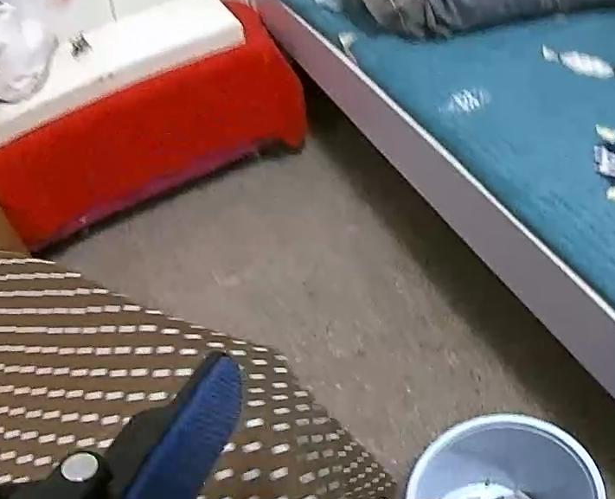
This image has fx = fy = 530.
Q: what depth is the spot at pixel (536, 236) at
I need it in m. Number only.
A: 0.632
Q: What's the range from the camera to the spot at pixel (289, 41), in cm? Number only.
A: 121.2
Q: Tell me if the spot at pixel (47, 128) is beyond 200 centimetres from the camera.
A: no
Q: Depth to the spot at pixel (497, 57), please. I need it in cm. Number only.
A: 87.1
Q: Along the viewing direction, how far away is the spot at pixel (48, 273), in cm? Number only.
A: 28.9
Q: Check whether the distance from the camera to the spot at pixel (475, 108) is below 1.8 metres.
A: yes
